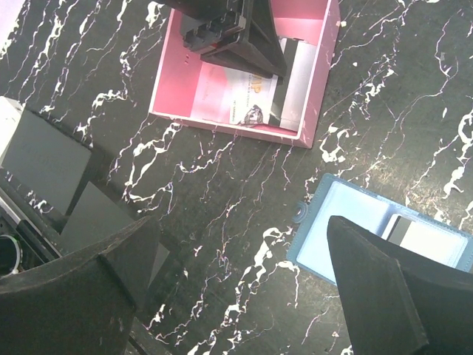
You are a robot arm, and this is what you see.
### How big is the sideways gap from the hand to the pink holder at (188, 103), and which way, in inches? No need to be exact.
left: 3 in

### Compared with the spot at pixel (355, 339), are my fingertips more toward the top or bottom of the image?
top

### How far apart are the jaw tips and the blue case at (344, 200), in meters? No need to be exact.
~0.21 m

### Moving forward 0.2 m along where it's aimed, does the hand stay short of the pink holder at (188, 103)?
yes

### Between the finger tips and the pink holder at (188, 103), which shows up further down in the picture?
the finger tips

